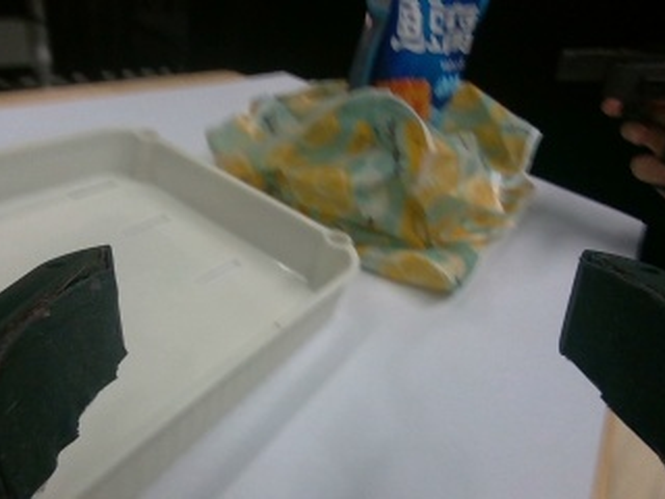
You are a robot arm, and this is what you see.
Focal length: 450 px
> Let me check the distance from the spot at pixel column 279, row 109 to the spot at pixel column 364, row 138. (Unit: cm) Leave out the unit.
8.2
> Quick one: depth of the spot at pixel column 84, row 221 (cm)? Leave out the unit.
26.9
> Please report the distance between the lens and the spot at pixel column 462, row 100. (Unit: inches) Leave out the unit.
18.0
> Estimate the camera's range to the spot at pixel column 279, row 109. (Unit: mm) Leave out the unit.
323
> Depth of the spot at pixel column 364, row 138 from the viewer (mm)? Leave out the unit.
275
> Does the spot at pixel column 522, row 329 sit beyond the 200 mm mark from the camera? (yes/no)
yes
